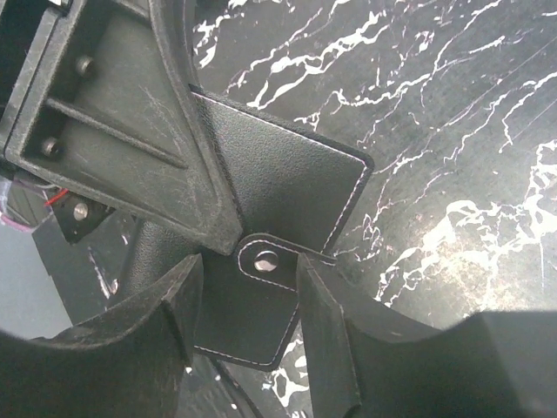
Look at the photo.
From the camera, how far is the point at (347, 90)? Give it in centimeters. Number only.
35.0
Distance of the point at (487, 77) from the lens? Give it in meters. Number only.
0.315
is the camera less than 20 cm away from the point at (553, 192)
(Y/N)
N
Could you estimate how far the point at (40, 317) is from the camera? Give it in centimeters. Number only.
40.0
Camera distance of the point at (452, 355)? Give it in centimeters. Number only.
3.9
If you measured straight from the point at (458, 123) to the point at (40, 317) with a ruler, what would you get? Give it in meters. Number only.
0.460
